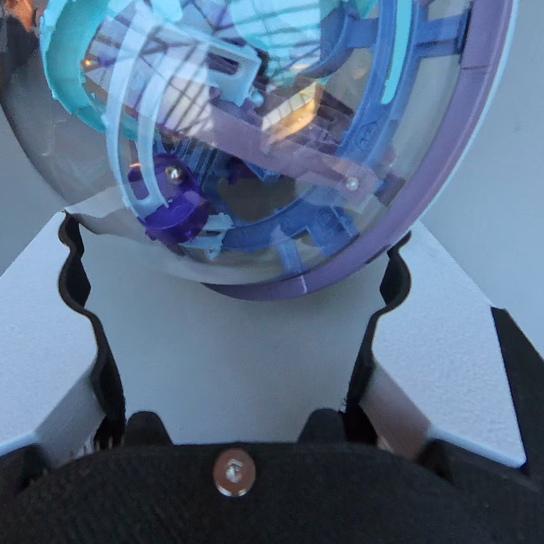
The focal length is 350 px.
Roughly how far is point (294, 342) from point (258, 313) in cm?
2.3

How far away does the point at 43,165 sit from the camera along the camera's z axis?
99 mm

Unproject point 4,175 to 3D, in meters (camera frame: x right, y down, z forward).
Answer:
(-0.215, -0.078, 0.256)

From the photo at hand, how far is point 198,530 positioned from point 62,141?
96mm

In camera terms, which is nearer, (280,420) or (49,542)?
(49,542)

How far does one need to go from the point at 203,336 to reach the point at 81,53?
0.144 meters

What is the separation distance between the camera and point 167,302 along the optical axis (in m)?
0.200

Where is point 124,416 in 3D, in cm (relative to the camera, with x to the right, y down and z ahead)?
(-7.9, 7.5, 19.1)

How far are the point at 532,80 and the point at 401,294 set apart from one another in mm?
167

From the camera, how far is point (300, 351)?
0.179m

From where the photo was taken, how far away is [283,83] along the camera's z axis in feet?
0.258

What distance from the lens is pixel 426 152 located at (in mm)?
83

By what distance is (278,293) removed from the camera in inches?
4.56

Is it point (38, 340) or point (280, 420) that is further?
point (280, 420)

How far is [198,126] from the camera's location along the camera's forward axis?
0.259 feet

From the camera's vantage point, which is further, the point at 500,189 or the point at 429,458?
the point at 500,189

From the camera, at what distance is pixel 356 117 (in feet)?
0.271
